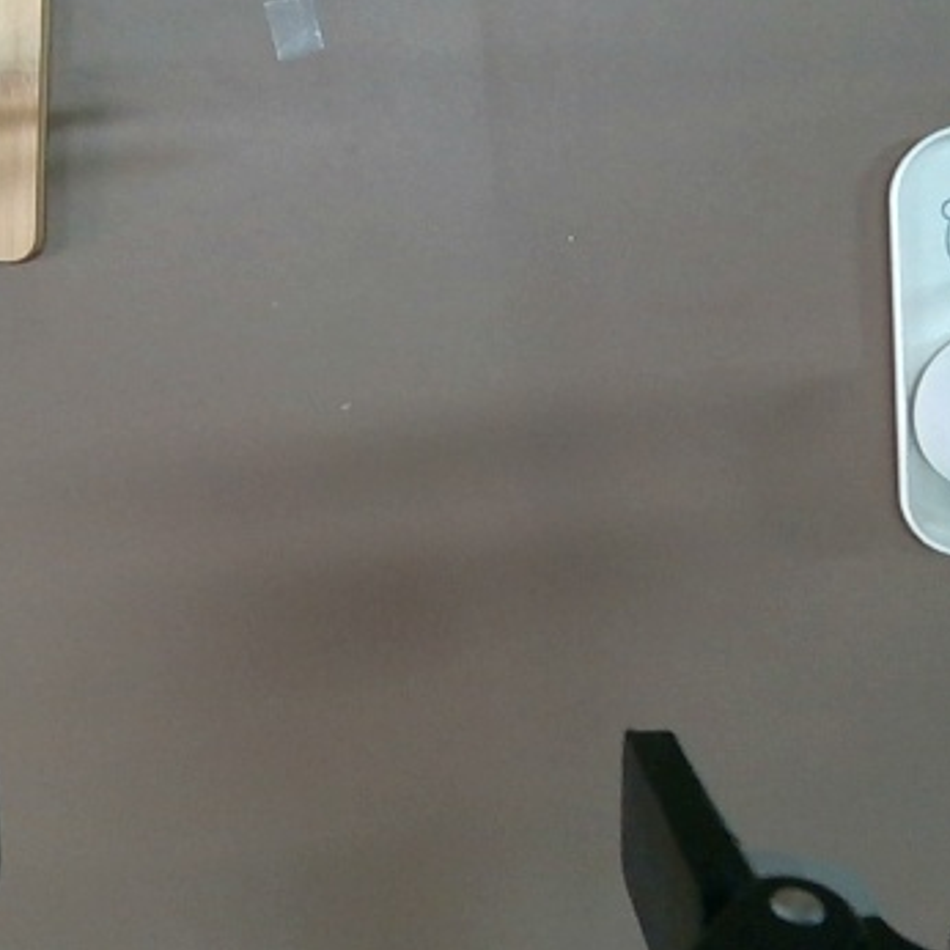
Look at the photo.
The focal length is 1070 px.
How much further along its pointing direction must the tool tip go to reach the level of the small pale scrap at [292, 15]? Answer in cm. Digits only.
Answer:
38.5
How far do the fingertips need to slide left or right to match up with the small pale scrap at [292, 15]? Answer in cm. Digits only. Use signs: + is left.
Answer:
+3.5
